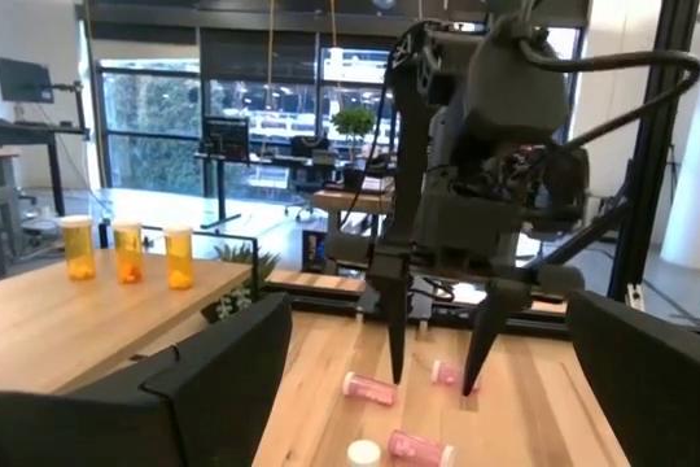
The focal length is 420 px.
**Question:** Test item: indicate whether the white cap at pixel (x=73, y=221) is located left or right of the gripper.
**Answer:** left

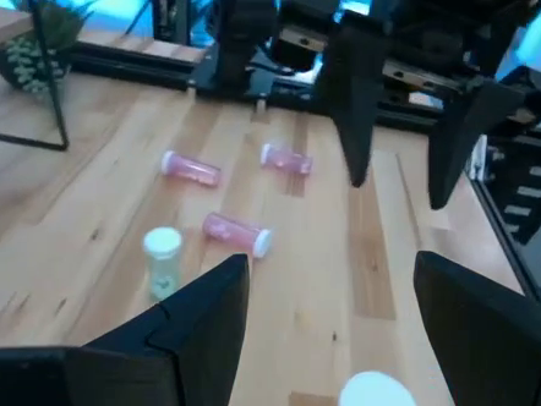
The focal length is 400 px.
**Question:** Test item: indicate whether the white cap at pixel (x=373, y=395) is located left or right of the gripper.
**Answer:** right

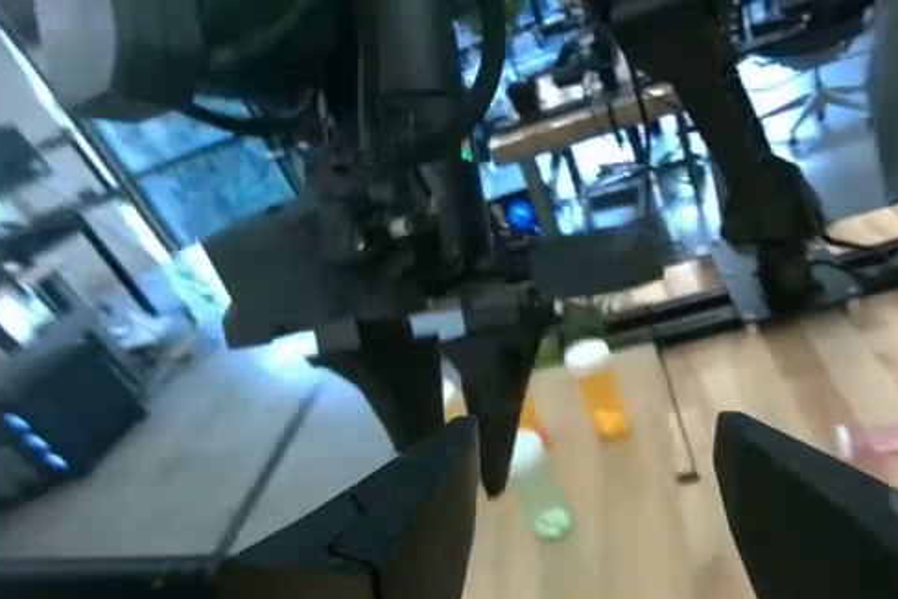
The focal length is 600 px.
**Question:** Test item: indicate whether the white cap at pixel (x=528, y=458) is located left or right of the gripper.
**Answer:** left

